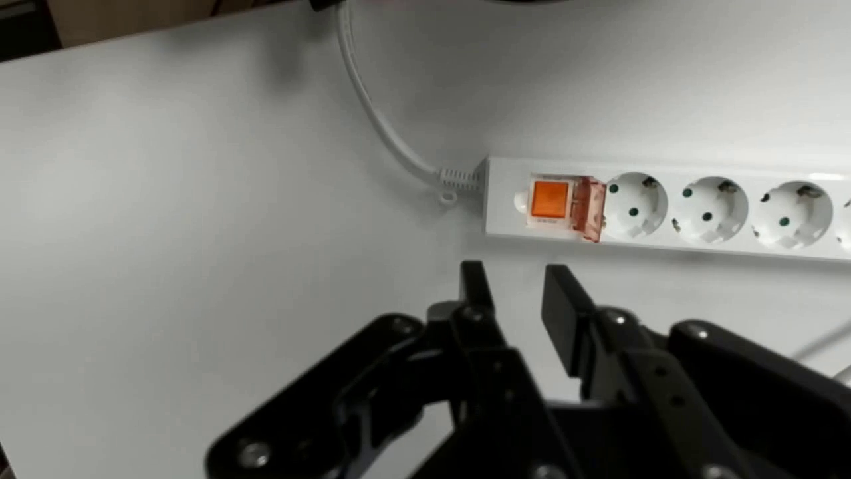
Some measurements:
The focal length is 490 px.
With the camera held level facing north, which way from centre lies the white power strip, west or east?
East.
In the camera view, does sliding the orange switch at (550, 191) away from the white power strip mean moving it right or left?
Left.
